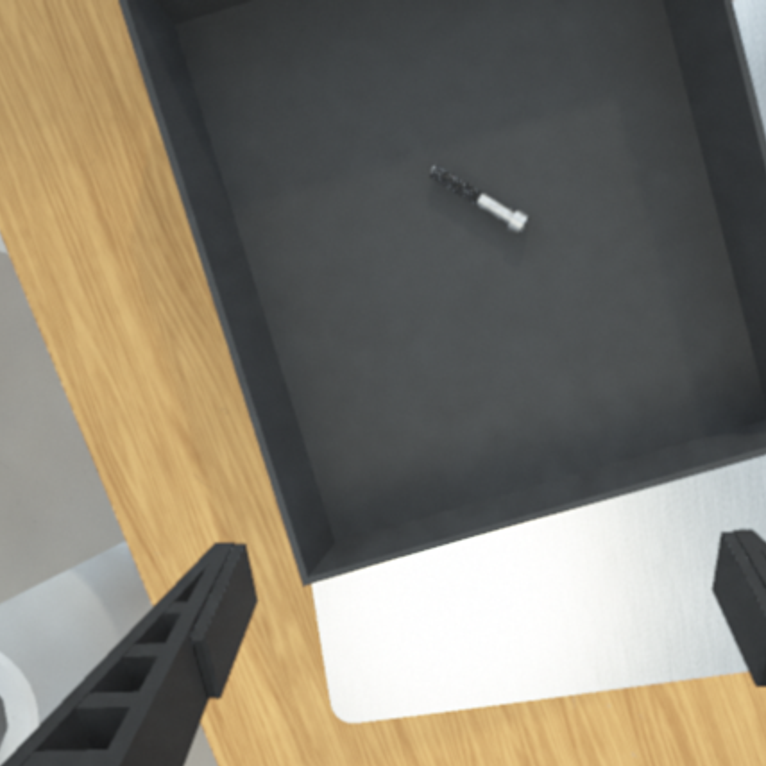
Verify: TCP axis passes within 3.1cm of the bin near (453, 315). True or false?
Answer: False
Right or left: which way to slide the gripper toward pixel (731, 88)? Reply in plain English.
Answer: Aligning the TCP with pixel (731, 88) requires a shift to the right.
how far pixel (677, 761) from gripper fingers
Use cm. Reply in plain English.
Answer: Distance from the claw tips to pixel (677, 761) is estimated at 36.4cm.
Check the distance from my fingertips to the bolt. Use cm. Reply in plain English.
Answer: Right now, the bolt is 29.6cm from the gripper tips.
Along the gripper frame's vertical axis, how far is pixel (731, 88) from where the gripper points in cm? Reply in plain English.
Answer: In the wrist camera image, the vertical offset of pixel (731, 88) from the gripper's pointing line is 5.9cm up.
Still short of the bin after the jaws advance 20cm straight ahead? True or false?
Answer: True
